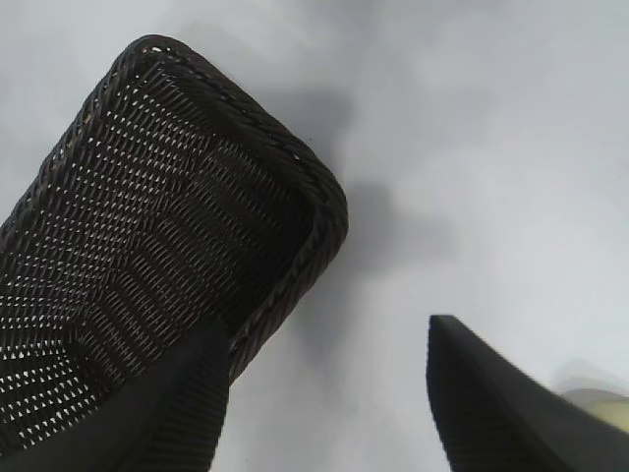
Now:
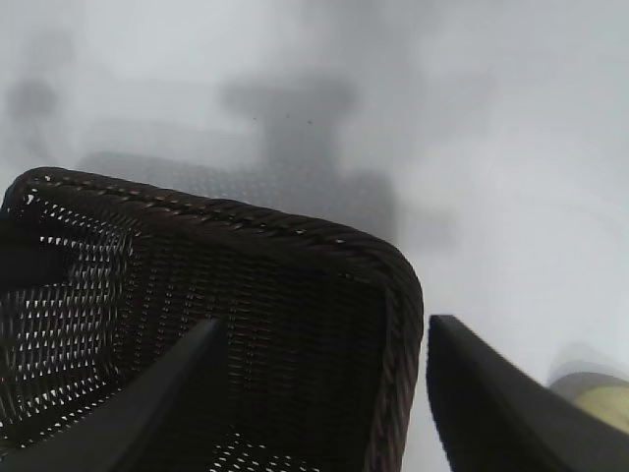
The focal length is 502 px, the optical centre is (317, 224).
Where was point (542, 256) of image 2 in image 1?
[541, 266]
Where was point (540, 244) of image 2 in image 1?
[539, 254]
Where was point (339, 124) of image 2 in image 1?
[338, 132]
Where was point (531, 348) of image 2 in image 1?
[530, 360]
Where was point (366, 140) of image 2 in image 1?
[364, 148]
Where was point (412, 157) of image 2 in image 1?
[410, 166]
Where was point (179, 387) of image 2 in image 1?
on the gripper
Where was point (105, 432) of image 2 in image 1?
on the gripper
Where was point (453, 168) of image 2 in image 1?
[452, 177]
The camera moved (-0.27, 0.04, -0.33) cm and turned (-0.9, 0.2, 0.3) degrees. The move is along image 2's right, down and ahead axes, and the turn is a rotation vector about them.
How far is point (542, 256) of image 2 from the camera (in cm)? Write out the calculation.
Same point in image 1: (541, 266)
Lens distortion: small
Without the rotation = (541, 266) rotated by (0.9, -0.2, -0.3) degrees = (539, 257)
Disparity in x = 539 − 542 = -3 px, too small to triangulate
Depth by eye ≈ 30.1 cm
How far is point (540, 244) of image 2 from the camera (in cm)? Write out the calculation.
Same point in image 1: (539, 254)
Lens distortion: small
Without the rotation = (539, 254) rotated by (0.9, -0.2, -0.3) degrees = (537, 245)
Disparity in x = 537 − 540 = -3 px, too small to triangulate
Depth by eye ≈ 30.2 cm
